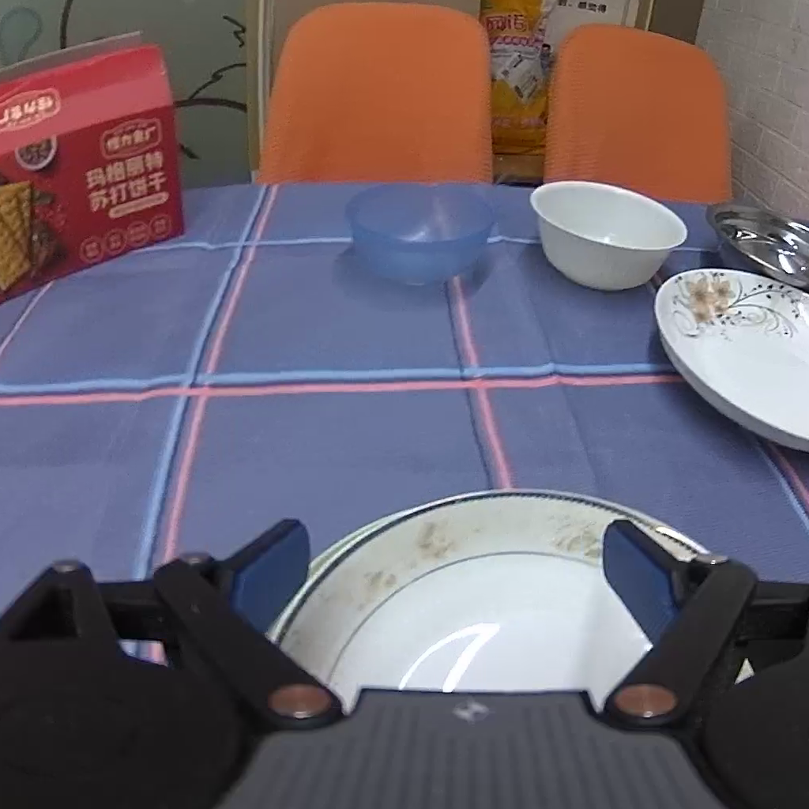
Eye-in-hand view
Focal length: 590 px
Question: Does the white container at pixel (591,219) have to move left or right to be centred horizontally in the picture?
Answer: Left

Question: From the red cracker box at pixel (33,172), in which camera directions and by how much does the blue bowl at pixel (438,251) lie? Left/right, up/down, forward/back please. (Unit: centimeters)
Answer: 28.7 centimetres right; 6.5 centimetres down; 6.0 centimetres forward

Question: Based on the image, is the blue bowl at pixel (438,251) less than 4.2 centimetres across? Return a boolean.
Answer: False

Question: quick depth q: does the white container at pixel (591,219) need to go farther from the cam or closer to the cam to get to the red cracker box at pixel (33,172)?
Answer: Closer

